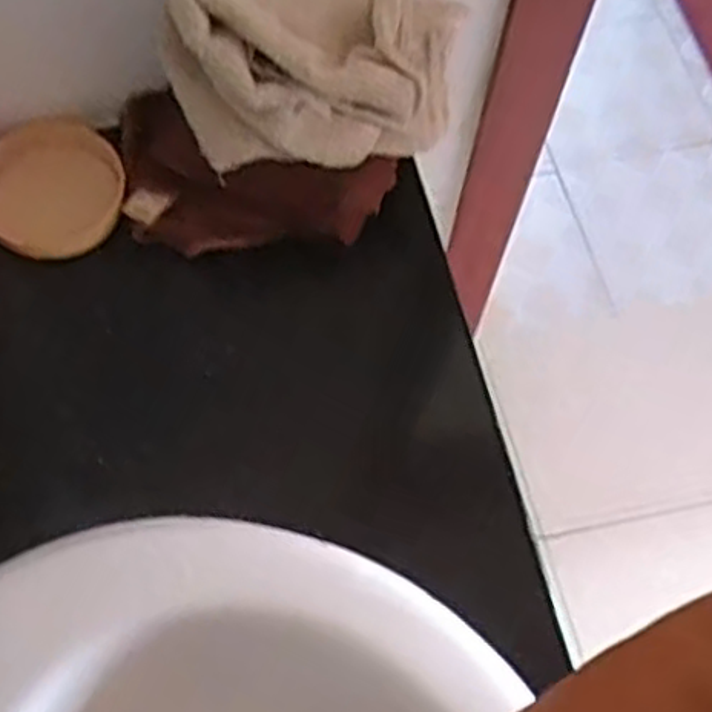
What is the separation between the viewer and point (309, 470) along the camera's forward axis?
59.2 centimetres

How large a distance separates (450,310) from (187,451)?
7.70 inches

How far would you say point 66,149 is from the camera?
656 millimetres

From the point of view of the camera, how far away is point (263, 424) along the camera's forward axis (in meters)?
0.603

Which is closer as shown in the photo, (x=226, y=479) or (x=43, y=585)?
(x=43, y=585)

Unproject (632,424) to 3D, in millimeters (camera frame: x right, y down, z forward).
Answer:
(457, 115, 1603)

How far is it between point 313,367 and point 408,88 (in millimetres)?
181

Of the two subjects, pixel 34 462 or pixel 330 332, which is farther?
pixel 330 332

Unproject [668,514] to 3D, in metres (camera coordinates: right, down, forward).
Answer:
(0.456, 0.234, 1.410)

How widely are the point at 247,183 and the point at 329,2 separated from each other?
12.2 centimetres

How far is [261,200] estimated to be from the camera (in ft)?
2.069

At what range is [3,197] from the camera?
2.078ft

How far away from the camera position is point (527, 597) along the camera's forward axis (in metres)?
0.550

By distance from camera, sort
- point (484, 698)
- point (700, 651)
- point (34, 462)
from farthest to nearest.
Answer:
point (34, 462) > point (484, 698) > point (700, 651)

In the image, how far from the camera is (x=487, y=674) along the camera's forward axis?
514 millimetres

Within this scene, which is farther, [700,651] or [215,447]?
[215,447]

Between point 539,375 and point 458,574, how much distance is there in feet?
3.634

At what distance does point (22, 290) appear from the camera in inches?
24.36

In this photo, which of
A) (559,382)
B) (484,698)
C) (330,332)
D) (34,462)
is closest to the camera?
(484,698)

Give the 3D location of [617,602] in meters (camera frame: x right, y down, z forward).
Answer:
(0.373, 0.353, 1.365)

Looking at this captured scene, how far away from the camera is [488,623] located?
54.3 centimetres

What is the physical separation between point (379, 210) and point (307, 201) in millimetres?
49

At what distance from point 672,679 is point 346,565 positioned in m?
0.206
